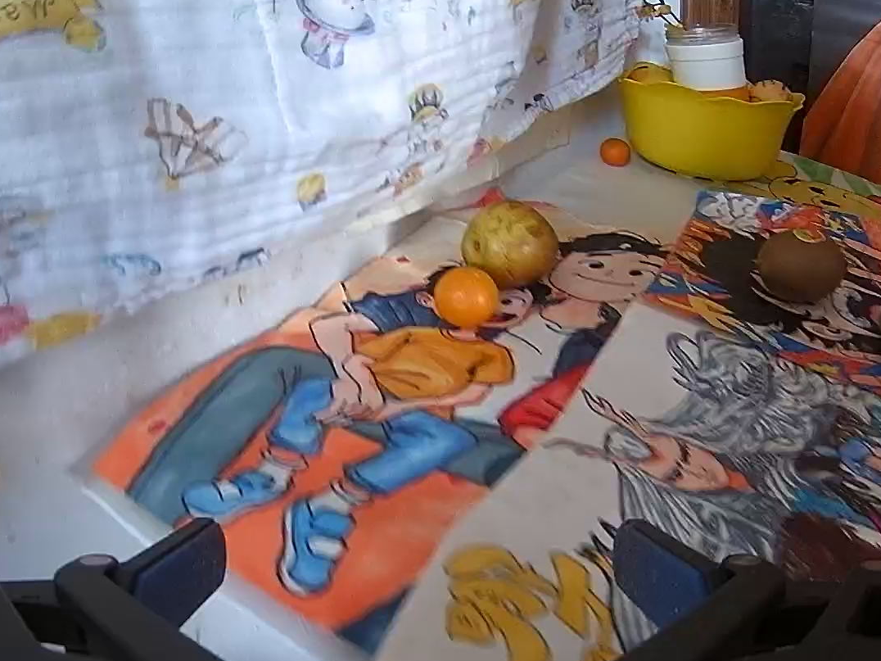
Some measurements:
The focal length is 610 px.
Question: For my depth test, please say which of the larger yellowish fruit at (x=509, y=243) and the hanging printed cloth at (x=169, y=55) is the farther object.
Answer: larger yellowish fruit

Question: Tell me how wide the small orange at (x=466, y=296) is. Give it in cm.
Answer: 3.7

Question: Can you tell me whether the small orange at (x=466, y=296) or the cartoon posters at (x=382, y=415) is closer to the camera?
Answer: cartoon posters

